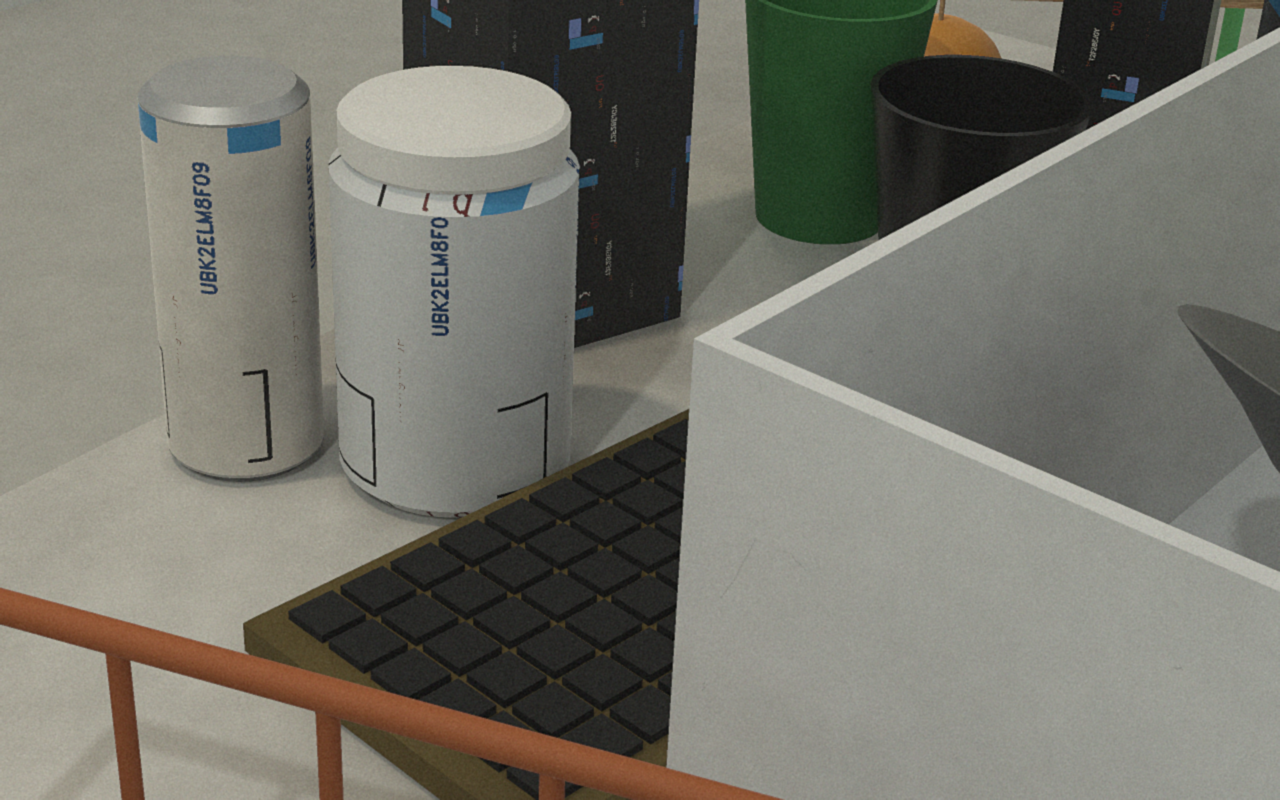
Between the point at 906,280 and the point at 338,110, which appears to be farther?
the point at 338,110

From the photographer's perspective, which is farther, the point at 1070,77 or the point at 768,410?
the point at 1070,77

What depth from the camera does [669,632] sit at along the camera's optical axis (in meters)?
0.585

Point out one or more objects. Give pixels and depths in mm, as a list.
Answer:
- can (234,264): 631 mm

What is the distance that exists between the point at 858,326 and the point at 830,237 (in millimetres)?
402

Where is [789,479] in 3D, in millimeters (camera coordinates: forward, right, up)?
(413, 31, -16)

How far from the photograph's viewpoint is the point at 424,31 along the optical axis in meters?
0.734

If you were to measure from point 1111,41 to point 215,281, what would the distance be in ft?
1.322

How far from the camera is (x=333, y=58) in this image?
8.947 feet

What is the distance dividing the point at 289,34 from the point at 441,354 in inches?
89.46

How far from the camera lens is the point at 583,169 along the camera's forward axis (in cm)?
73.0

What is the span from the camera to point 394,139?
0.600 meters

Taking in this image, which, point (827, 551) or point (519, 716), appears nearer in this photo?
point (827, 551)

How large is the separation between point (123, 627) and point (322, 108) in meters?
2.195

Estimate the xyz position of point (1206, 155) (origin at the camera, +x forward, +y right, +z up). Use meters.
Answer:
(0.582, 0.164, 0.071)

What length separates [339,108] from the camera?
62.2cm

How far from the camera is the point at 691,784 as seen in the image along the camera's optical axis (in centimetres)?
40.0

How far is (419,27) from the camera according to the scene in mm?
736
